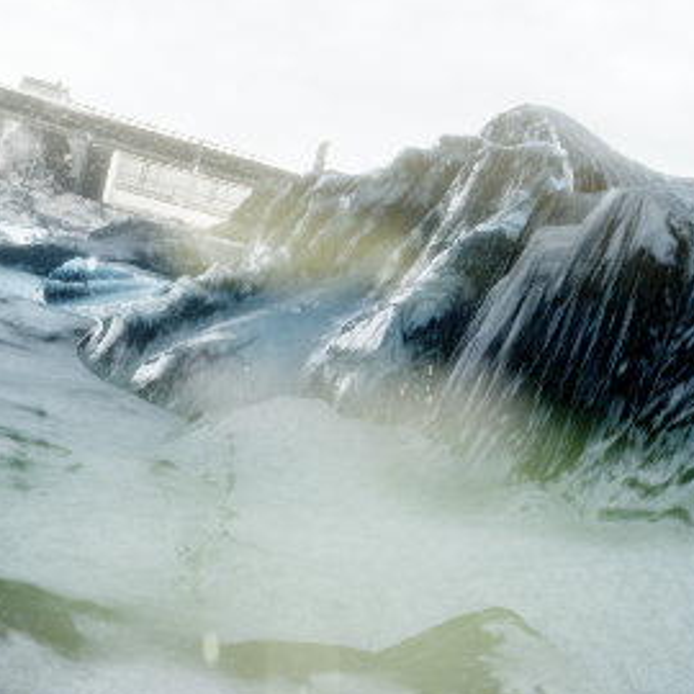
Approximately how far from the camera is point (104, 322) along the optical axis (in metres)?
10.3

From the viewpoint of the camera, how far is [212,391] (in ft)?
28.9

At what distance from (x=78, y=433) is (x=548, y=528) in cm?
399

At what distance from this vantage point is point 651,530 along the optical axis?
16.7ft

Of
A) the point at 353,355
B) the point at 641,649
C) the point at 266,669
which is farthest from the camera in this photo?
the point at 353,355

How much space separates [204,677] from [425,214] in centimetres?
821

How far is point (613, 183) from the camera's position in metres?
11.3

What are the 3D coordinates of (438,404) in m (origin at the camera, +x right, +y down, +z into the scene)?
(0.81, 0.51, 7.46)

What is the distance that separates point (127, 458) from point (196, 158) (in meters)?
37.9

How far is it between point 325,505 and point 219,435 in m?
1.65

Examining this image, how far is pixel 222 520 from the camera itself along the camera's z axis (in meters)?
5.80

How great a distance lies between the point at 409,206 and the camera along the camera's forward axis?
35.8 ft

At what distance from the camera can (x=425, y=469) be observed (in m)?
6.86

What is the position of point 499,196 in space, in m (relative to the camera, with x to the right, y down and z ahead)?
(1.66, -1.66, 9.00)

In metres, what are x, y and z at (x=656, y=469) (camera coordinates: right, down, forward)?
(2.01, 0.79, 5.48)

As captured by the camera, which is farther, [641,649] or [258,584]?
[258,584]

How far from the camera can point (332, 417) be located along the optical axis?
781 centimetres

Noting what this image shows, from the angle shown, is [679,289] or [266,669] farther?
[679,289]

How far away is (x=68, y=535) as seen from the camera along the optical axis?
16.2ft

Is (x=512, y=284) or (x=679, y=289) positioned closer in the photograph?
(x=679, y=289)

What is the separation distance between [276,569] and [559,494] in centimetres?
217

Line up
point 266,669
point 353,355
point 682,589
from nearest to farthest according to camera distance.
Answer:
point 266,669 < point 682,589 < point 353,355

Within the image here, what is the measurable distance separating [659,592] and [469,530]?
1.36 meters
